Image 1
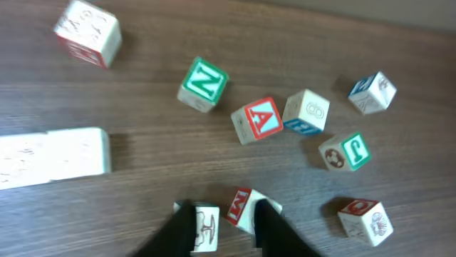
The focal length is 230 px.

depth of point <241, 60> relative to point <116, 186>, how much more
Around 0.06 m
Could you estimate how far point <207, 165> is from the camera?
Around 0.20 m
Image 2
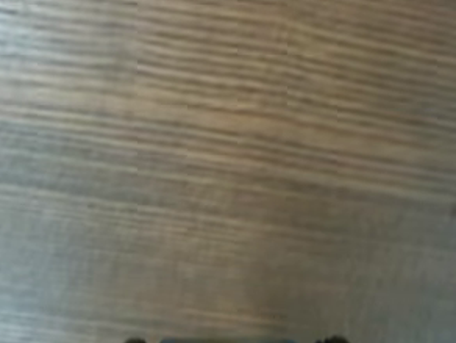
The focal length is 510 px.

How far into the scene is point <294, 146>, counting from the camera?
Around 0.14 m
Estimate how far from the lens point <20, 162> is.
Around 0.14 m
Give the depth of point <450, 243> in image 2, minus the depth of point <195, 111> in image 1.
-0.06 m
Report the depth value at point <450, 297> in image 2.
Around 0.15 m
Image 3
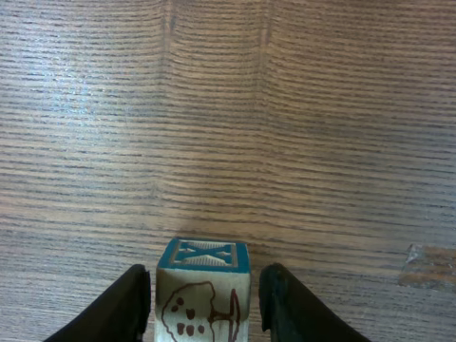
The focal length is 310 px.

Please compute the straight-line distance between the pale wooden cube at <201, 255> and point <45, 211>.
Around 0.07 m
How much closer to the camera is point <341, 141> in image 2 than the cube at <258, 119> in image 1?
0.05 m
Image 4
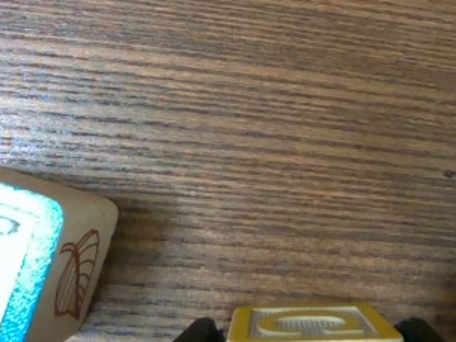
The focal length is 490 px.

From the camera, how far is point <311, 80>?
Around 0.11 m
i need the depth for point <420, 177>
Around 0.10 m
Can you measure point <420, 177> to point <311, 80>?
Around 0.03 m
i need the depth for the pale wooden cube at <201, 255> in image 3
Around 0.10 m
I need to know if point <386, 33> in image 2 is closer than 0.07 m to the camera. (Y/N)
N
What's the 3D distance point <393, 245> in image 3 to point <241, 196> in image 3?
Around 0.06 m
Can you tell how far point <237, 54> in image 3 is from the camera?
Around 0.12 m
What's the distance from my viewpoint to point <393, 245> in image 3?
Around 0.12 m
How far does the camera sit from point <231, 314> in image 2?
Around 0.15 m
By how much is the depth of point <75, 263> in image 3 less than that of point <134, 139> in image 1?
0.06 m
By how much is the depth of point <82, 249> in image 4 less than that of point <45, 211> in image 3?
0.03 m
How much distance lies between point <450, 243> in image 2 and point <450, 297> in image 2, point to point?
Around 0.02 m
